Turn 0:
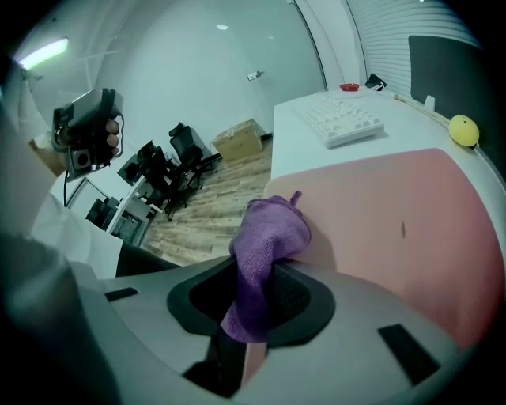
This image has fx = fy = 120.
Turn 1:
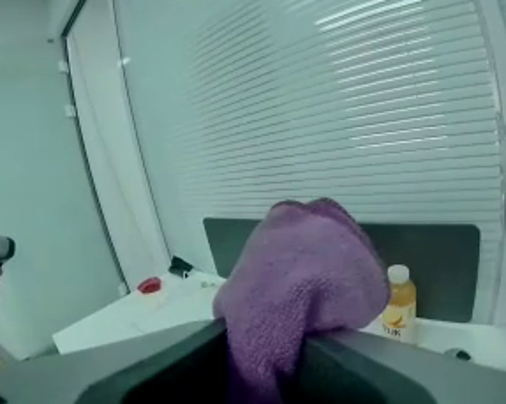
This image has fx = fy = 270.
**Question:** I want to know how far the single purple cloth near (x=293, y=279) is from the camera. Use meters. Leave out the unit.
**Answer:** 0.10

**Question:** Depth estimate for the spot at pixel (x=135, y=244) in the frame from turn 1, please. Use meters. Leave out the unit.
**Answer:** 1.75

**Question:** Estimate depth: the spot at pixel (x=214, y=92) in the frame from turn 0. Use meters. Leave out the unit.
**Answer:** 1.41

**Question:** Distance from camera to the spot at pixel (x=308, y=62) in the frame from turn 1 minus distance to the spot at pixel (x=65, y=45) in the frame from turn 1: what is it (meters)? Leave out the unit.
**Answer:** -1.04

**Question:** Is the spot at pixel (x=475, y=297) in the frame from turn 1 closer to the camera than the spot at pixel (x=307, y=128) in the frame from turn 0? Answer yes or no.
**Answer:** No

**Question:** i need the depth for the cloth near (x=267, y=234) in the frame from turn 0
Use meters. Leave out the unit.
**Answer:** 0.10

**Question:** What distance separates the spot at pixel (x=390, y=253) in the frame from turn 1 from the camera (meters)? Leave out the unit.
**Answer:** 0.54

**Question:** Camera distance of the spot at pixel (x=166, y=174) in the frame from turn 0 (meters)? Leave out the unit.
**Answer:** 1.54

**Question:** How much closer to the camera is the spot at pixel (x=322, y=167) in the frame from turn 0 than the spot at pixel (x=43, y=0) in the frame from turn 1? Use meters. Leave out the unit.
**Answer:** 1.32

